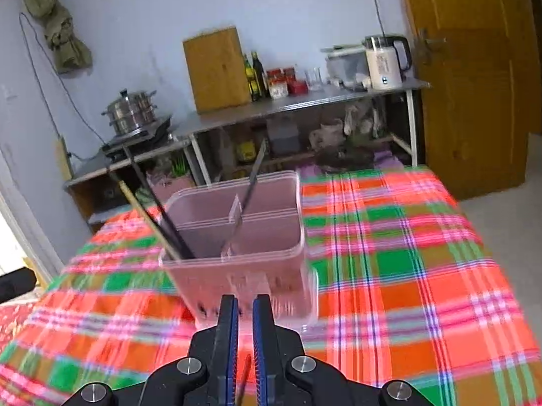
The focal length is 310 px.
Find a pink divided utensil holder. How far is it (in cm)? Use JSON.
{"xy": [279, 235], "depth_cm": 31.0}
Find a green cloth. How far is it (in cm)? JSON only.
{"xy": [70, 53], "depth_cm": 139.1}
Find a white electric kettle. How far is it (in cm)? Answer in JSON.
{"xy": [387, 71], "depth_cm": 108.4}
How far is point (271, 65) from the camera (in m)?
1.524
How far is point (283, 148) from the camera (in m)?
1.635
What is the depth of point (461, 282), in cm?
28.1
